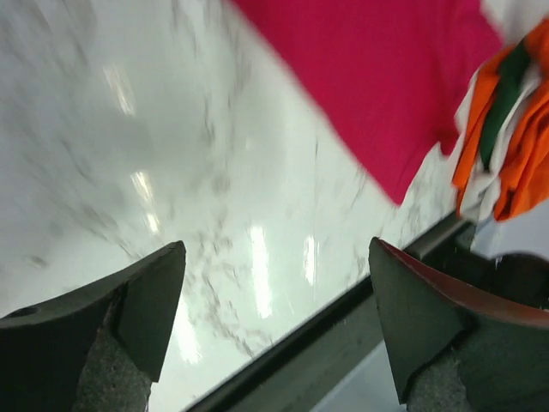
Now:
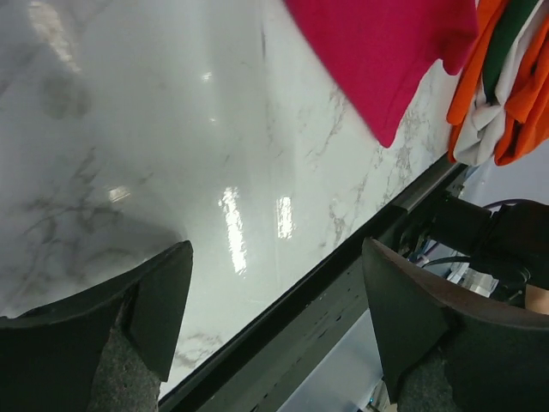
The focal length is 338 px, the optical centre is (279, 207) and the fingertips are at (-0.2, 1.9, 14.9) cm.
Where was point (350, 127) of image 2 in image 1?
[370, 193]
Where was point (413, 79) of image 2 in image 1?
[418, 156]
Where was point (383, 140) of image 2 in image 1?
[395, 198]
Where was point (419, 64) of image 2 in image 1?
[423, 145]
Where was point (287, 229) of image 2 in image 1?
[323, 262]
